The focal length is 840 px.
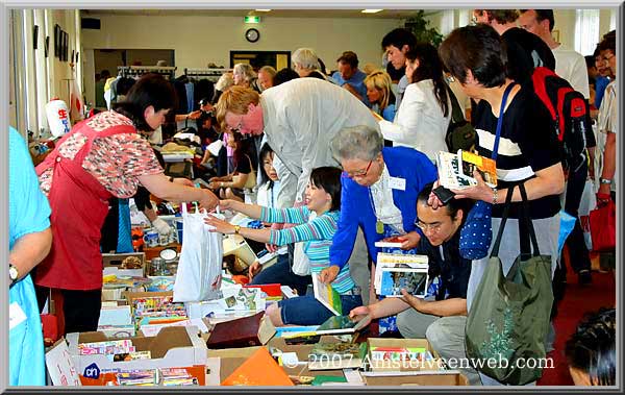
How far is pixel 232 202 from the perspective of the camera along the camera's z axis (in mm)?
3836

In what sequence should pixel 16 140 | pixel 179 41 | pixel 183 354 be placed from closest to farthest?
pixel 16 140 < pixel 183 354 < pixel 179 41

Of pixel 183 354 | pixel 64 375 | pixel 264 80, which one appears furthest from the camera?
pixel 264 80

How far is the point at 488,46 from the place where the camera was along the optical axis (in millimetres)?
2506

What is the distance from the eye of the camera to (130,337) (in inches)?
123

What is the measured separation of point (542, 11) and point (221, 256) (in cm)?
176

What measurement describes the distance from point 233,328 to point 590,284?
10.5ft

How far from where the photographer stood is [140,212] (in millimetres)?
6066

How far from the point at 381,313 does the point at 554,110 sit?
3.36 feet

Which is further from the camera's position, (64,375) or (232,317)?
(232,317)

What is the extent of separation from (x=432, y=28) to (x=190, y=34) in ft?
16.8

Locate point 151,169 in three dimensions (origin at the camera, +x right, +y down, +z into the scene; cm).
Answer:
(-58, -10, 300)

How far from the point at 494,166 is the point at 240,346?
3.74 feet

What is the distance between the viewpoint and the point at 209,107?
991 centimetres

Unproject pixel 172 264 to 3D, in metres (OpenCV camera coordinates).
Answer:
(-0.80, 0.38, 4.78)

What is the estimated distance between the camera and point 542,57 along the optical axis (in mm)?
3105

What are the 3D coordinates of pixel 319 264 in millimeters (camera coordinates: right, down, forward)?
(30, 290, 3645)

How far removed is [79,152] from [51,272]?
0.44 metres

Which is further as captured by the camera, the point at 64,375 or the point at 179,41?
the point at 179,41

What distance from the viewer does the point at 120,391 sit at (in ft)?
6.02

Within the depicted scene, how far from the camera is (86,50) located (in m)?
17.3

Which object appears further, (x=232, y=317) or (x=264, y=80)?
(x=264, y=80)

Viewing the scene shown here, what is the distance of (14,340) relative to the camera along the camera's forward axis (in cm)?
181
